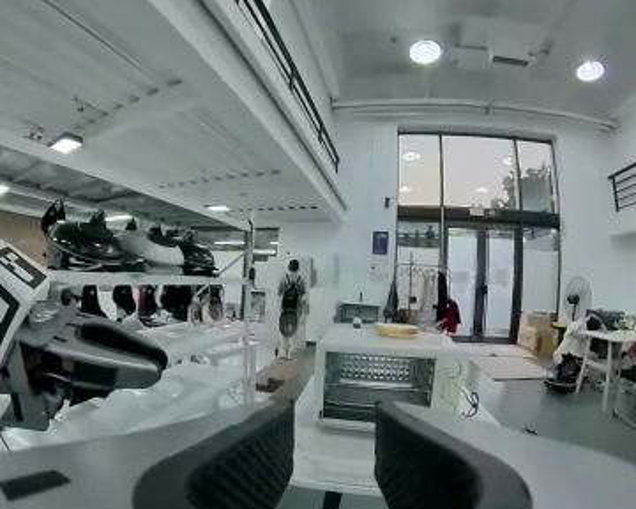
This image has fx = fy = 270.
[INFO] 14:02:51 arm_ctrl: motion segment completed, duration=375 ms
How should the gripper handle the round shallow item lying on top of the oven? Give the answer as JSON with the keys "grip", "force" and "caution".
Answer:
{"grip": "pinch the rim from one side", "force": "light", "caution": "keep it level while lifting in case something is in it"}
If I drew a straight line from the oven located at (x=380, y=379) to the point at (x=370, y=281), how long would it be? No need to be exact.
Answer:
Somewhere around 4.1 m.
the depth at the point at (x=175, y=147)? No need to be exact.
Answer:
2.8 m, roughly.
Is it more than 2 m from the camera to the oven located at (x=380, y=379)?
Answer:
Nope.
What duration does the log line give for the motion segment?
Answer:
375 ms
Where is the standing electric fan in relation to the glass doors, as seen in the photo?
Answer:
The fan is to the right of the glass doors.
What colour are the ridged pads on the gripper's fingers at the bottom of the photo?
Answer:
Black or dark grey
